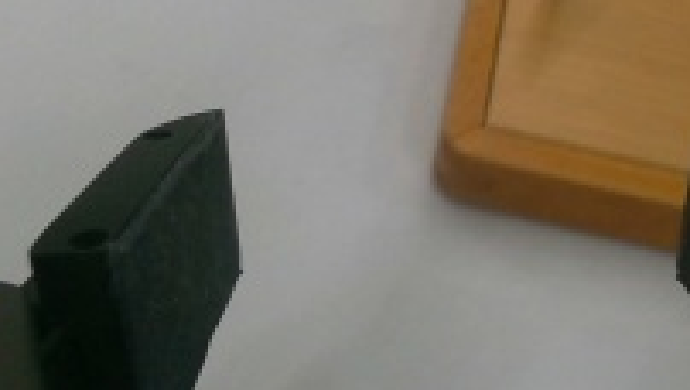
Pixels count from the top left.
depth reading for point x=428, y=165	0.179 meters.
point x=650, y=330 distance from viewpoint	0.158 meters.
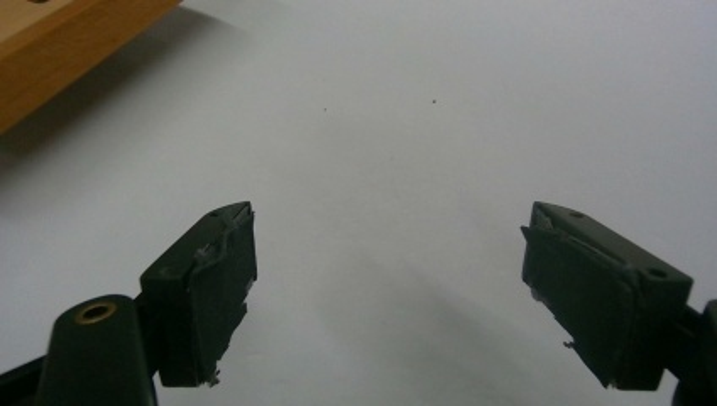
depth reading for the board @ x=60, y=51	0.157 meters.
point x=426, y=124 distance from viewpoint	0.178 meters.
